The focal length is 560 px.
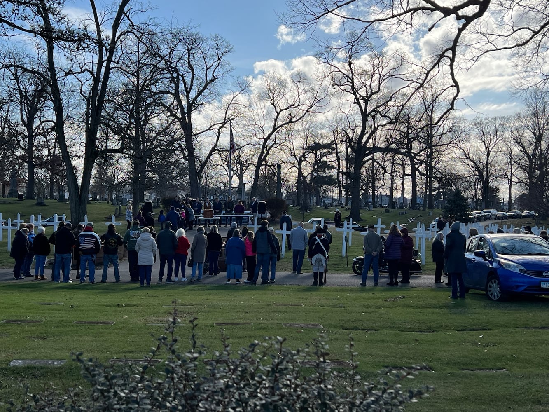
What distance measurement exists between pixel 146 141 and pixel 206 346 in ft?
57.5

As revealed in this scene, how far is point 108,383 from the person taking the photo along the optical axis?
126 inches

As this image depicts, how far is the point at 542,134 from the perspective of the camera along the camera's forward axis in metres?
49.5

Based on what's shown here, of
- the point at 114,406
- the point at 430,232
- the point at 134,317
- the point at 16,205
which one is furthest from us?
the point at 16,205

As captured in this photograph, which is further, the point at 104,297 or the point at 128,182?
the point at 128,182

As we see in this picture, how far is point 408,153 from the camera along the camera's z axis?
101ft

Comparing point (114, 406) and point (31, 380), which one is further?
point (31, 380)

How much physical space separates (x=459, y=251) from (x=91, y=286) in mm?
10065

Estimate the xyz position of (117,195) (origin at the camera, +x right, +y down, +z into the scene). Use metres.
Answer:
(-21.41, -1.44, 76.00)

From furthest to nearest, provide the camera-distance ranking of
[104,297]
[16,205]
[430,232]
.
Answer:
[16,205] → [430,232] → [104,297]

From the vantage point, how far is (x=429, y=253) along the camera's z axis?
28562 millimetres

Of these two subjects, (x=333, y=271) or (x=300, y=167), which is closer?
(x=333, y=271)

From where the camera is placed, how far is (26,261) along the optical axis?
1833 centimetres

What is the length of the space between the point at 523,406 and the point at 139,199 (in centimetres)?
4692

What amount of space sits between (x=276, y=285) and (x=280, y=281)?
1477mm

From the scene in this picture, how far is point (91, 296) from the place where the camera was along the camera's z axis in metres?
13.4

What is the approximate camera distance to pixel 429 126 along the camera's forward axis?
36.0 ft

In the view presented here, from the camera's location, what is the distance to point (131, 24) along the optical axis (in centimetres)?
2225

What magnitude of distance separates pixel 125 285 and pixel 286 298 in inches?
230

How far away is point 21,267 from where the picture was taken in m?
18.9

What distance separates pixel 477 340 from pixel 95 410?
6.89 metres

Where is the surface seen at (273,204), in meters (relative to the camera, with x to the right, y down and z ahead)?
(-0.09, -0.14, 41.31)

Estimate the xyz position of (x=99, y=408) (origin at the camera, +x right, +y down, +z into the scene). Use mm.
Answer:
(-971, 1118, 3074)
